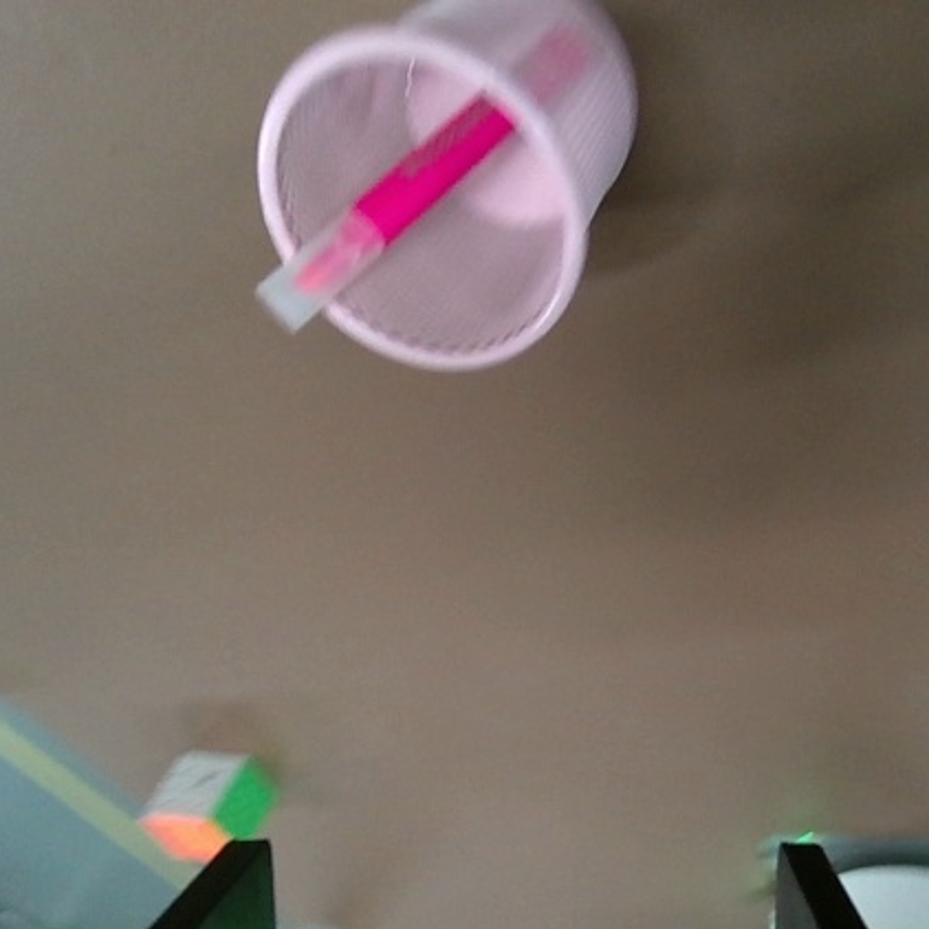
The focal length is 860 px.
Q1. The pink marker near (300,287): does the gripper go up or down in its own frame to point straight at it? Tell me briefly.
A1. It's up in the gripper's frame.

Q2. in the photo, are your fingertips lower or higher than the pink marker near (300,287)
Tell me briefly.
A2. In the photo, the fingertips appear lower than the pink marker near (300,287).

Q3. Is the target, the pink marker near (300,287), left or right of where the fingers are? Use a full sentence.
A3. For alignment with the pink marker near (300,287), the direction of travel is left.

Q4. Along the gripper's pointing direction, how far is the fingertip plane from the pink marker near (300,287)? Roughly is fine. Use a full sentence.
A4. The remaining forward travel before the fingers are even with the pink marker near (300,287) is 8 cm.

